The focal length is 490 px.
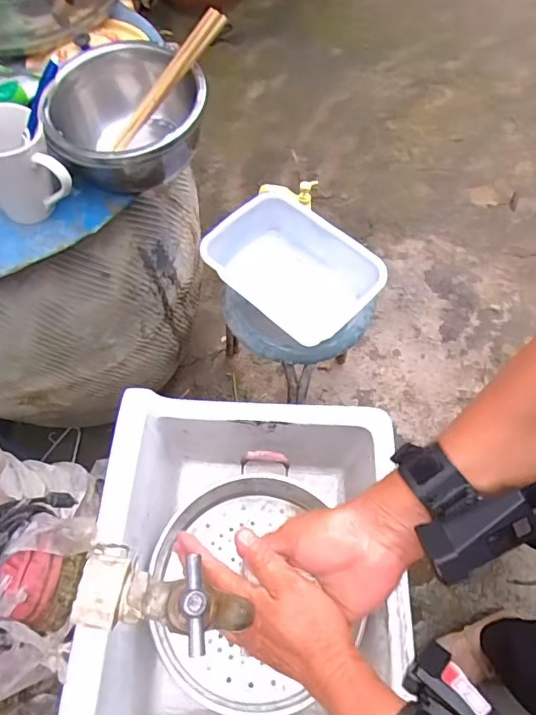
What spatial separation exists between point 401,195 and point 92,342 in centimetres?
112.1

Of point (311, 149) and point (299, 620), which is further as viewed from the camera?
point (311, 149)

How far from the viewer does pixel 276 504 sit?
82.5 centimetres

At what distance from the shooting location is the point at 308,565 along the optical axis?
1.252 ft

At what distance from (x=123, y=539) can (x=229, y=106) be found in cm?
148.9

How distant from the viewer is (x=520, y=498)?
31.5cm

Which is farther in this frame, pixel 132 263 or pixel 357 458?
pixel 357 458

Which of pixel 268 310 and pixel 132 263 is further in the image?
pixel 268 310

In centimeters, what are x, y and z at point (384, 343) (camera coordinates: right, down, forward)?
(31.3, -3.8, 130.2)

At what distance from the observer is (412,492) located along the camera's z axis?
0.358m

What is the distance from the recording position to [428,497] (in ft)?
1.148

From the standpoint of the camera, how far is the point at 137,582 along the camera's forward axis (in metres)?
0.292

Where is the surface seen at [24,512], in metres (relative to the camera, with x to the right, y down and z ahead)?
(-0.151, 0.096, 0.301)

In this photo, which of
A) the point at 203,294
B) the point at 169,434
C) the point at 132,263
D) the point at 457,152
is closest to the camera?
the point at 132,263

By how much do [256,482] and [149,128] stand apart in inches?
21.65

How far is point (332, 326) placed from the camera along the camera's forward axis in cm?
89.7

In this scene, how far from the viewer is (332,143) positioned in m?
1.573

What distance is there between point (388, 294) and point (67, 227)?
0.956 m

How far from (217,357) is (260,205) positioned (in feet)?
1.709

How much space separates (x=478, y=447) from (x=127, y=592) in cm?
25.1

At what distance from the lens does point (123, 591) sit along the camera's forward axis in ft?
0.948

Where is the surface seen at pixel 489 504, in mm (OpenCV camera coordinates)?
(148, 98, 326)

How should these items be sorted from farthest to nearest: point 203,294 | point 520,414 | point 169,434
point 203,294, point 169,434, point 520,414
